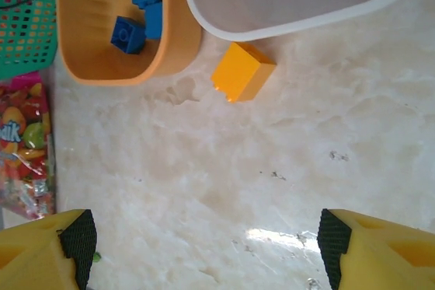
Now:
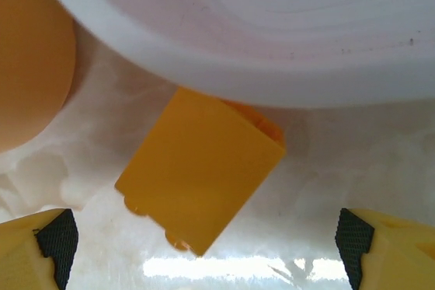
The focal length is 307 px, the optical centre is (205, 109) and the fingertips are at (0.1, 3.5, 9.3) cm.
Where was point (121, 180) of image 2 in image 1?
[213, 76]
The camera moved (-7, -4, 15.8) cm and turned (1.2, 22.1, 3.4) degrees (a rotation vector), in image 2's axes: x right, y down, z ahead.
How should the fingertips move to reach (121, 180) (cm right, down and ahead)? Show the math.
Match in image 1: (213, 76)
Lens distortion: small
Without the rotation = (213, 76) rotated by (-1.2, -22.1, -3.4) degrees = (88, 84)
Disparity in y = 84 - 180 = -96 px
Pixels from centre = 84 - 109 = -25 px
Depth = (focal length * move down - pixels from centre * move ahead) / disparity = (307 * (-4) - (-25) * 15.8) / (-96) = (-1228 - (-395)) / (-96) = -833 / (-96) = 8.7 cm
Right of the camera = (x - centre x) * depth / focal length = (121 - 205) * 8.7 / 307 = -2.4 cm
Down from the camera = (y - centre y) * depth / focal length = (180 - 109) * 8.7 / 307 = 2.0 cm
Offset = (right, down, depth) - fingertips = (-2.4, 2.0, 8.7) - (0.1, 3.5, 9.3) = (-2.5, -1.5, -0.6) cm
Between the fingers? maybe
